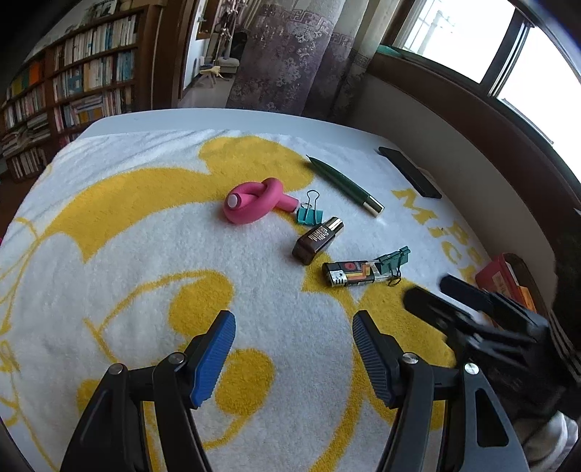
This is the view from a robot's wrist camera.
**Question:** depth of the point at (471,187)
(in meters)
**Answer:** 0.375

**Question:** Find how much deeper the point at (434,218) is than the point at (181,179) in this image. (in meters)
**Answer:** 0.108

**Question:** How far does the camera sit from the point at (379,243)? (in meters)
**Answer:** 0.235

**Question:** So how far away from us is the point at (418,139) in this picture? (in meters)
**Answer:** 0.500

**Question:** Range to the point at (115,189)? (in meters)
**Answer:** 0.177

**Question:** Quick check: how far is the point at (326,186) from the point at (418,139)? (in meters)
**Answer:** 0.455

